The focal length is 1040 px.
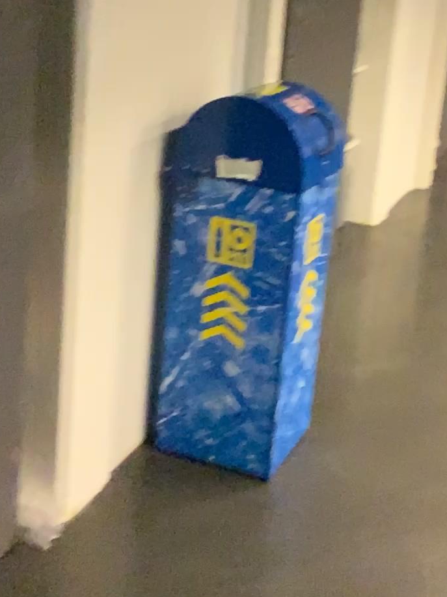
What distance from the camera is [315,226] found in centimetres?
304

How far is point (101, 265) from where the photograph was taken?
9.08 feet

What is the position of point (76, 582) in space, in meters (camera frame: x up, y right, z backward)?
(-0.66, -0.34, -2.54)

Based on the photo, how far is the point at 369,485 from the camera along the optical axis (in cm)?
307

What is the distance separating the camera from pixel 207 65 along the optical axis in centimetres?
312

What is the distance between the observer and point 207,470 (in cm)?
306

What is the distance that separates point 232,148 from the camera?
9.00ft

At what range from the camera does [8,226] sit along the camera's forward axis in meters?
2.39

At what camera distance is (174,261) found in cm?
290

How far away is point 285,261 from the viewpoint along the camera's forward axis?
2848 mm
